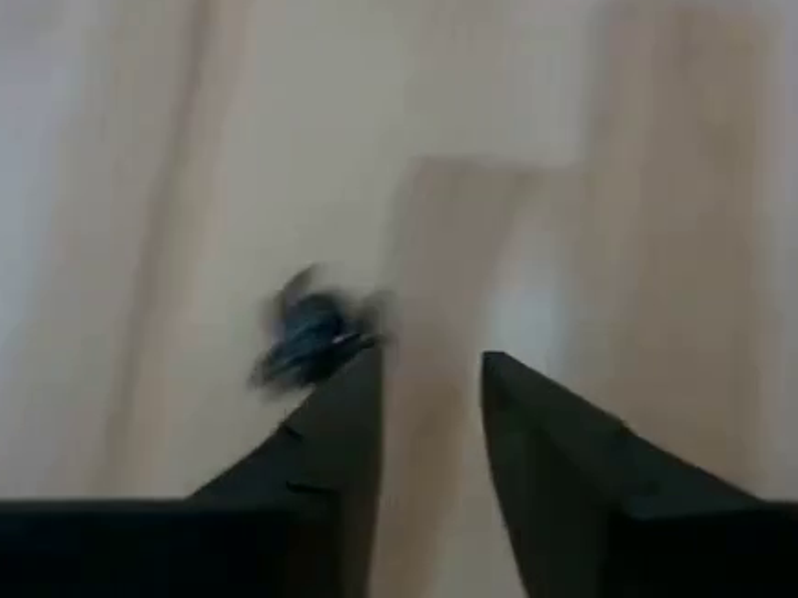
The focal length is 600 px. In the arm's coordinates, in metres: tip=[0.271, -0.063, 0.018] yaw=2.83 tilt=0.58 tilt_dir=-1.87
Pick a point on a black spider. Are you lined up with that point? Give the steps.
Black spider: pixel (323, 325)
Spot straight below the gripper: (425, 383)
Error right in the image ≈ -0.023 m
Error up in the image ≈ 0.014 m
Image right, in the arm's axes = (cos(yaw), sin(yaw)) = (cos(2.83), sin(2.83)) = (-0.952, 0.307)
Image up, in the arm's axes = (-sin(yaw), cos(yaw)) = (-0.307, -0.952)
Move = error right × image right + error up × image up = -0.023 × (-0.952, 0.307) + 0.014 × (-0.307, -0.952) = (0.018, -0.020) m
Target = tip + move = (0.271, -0.063) + (0.018, -0.020) = (0.289, -0.083) m
Distance to move = √(0.018² + (-0.020)²) = 0.027 m
Lined up (within 0.02 m)? 0.027 ≥ 0.02, so no
